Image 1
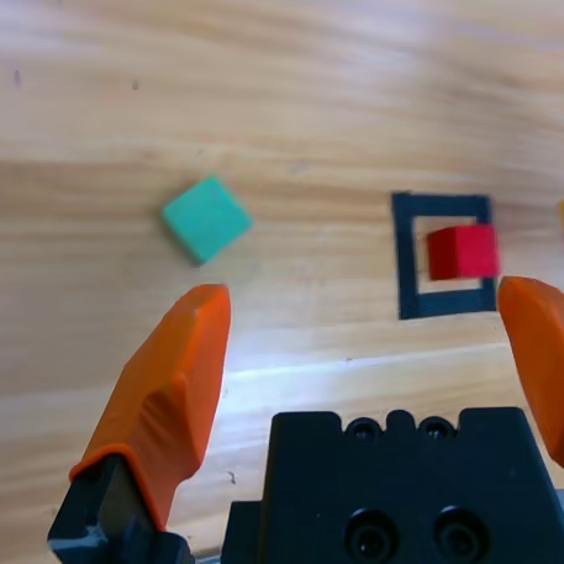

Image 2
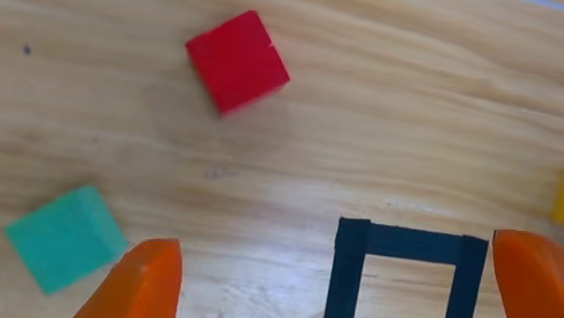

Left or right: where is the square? left
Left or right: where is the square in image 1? right
